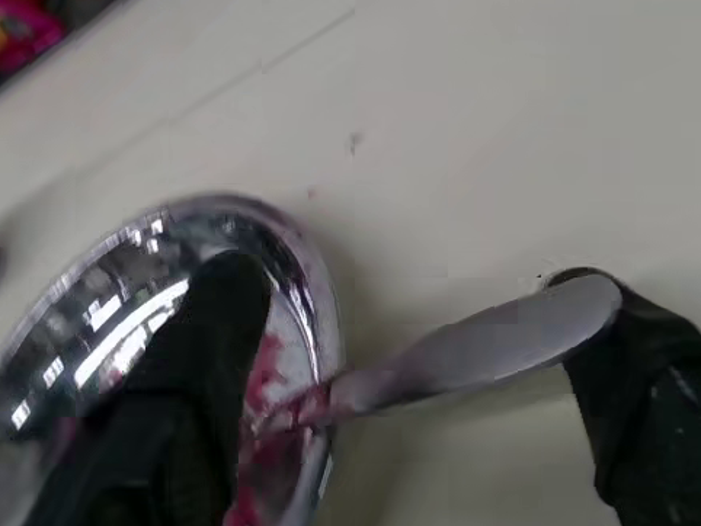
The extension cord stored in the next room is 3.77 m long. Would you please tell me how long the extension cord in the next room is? 3.77 m
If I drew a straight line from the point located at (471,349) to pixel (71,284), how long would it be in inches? 6.7
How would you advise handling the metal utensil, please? Grip it gently by its clean, rounded end and keep it level so the messy end doesn't drip or smear.
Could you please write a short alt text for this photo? A shiny metal dish with red smears and a metal utensil resting on its rim, seen between two black gripper fingers on a pale surface.
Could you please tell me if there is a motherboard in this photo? No, there isn't.
